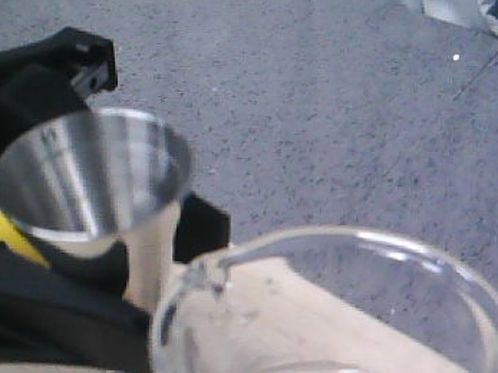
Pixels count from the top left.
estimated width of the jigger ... 4.6 centimetres
